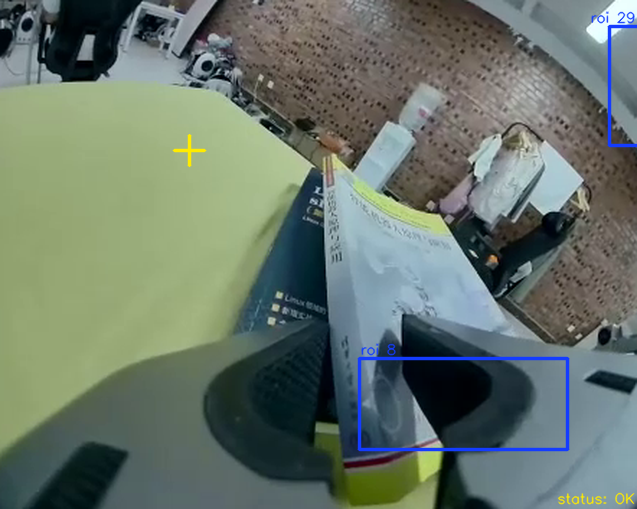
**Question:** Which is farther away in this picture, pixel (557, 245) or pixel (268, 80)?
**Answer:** Pixel (268, 80)

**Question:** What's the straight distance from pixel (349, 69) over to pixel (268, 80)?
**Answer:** 1.16 meters

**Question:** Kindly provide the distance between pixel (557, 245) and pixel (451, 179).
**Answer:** 1.25 meters

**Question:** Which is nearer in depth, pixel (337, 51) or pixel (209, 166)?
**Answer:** Pixel (209, 166)

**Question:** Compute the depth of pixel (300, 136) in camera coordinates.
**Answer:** 1.92 meters

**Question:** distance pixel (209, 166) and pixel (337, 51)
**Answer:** 2.71 meters

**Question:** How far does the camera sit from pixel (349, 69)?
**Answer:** 1.86 meters

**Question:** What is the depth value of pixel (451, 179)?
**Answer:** 1.87 meters

